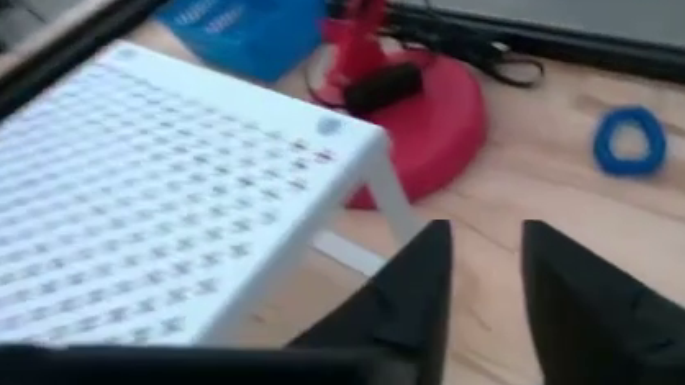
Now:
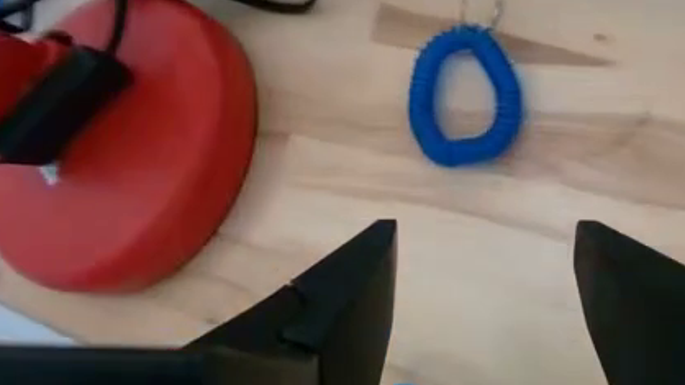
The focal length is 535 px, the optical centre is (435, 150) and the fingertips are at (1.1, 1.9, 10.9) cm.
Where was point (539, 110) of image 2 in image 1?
[675, 155]
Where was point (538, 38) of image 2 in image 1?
[676, 124]
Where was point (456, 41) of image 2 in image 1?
[627, 113]
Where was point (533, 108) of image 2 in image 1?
[672, 154]
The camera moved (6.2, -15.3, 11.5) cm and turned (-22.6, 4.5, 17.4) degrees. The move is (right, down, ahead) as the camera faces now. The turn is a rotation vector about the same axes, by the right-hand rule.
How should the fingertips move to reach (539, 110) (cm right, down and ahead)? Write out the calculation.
In image 1: (675, 155)
Lens distortion: small
Corrected for the turn = (675, 155) rotated by (22.6, -4.5, -17.4) degrees = (605, -134)
Parallax in y = -134 − 110 = -244 px
Pixels from centre = -134 − 150 = -284 px
Depth = (focal length × move down − pixels from centre × move ahead) ÷ parallax = (535 × (-15.3) − (-284) × 11.5) ÷ (-244) = (-8185.5 − (-3266)) ÷ (-244) = -4919.5 ÷ (-244) = 20.2 cm
Right of the camera = (x − centre x) × depth ÷ focal length = (539 − 435) × 20.2 ÷ 535 = 3.9 cm
Down from the camera = (y − centre y) × depth ÷ focal length = (110 − 150) × 20.2 ÷ 535 = -1.5 cm
Offset = (right, down, depth) − fingertips = (3.9, -1.5, 20.2) − (1.1, 1.9, 10.9) = (2.8, -3.4, 9.3) cm
If I closed now, would that point be between the fingertips? no
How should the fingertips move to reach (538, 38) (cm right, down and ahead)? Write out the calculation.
In image 1: (676, 124)
Lens distortion: small
Corrected for the turn = (676, 124) rotated by (22.6, -4.5, -17.4) degrees = (601, -172)
Parallax in y = -172 − 38 = -210 px
Pixels from centre = -172 − 150 = -322 px
Depth = (focal length × move down − pixels from centre × move ahead) ÷ parallax = (535 × (-15.3) − (-322) × 11.5) ÷ (-210) = (-8185.5 − (-3703)) ÷ (-210) = -4482.5 ÷ (-210) = 21.3 cm
Right of the camera = (x − centre x) × depth ÷ focal length = (538 − 435) × 21.3 ÷ 535 = 4.1 cm
Down from the camera = (y − centre y) × depth ÷ focal length = (38 − 150) × 21.3 ÷ 535 = -4.5 cm
Offset = (right, down, depth) − fingertips = (4.1, -4.5, 21.3) − (1.1, 1.9, 10.9) = (3.0, -6.4, 10.4) cm
If I closed now, would that point be between the fingertips? no
